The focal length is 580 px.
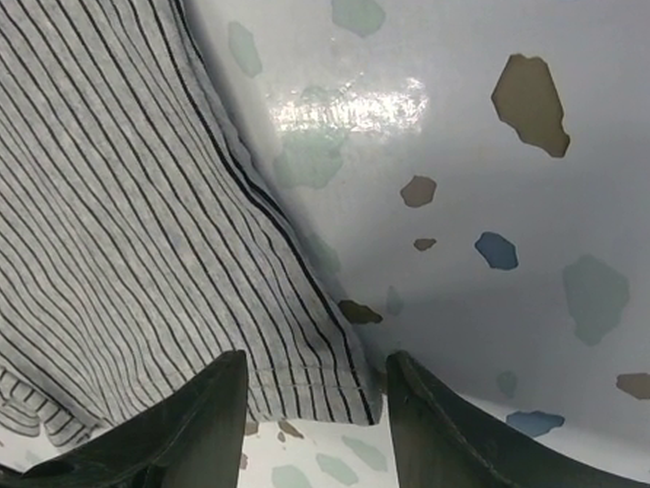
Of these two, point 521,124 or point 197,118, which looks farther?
point 197,118

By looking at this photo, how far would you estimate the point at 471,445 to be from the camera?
0.082m

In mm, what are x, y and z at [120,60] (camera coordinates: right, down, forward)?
(-49, -44, 140)

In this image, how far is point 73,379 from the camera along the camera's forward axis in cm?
22.4

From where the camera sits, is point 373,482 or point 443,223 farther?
point 373,482

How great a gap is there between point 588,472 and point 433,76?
73 millimetres

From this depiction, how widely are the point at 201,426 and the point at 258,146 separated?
69mm

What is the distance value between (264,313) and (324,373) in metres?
0.024

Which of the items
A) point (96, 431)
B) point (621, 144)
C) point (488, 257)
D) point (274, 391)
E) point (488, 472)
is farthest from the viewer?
point (96, 431)

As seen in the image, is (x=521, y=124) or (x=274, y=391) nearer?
(x=521, y=124)

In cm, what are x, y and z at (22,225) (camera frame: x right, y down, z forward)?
(-10.1, -0.6, 19.0)

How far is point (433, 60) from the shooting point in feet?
0.357

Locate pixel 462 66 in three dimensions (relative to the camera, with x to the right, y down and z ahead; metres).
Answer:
(0.025, -0.032, 0.107)

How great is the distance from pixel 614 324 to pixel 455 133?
0.168 ft

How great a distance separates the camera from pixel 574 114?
0.102 m

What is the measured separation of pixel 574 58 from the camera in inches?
3.87

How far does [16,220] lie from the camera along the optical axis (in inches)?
7.51

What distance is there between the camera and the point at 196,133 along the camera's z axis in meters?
0.140

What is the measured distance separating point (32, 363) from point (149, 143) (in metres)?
0.127

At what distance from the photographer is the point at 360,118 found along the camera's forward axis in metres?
0.121

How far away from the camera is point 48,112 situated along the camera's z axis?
16.0 cm

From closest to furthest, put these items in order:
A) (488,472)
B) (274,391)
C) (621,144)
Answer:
(488,472), (621,144), (274,391)

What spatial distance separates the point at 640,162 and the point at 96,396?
0.205m
